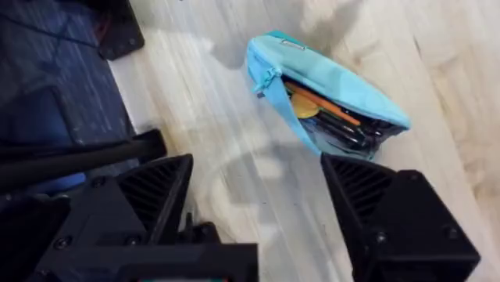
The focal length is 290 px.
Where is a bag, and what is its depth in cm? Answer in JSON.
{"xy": [324, 78], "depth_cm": 35.2}
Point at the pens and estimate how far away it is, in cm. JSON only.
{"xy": [327, 106], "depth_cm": 38.1}
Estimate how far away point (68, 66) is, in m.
1.39
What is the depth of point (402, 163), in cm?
41.9
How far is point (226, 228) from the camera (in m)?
0.46
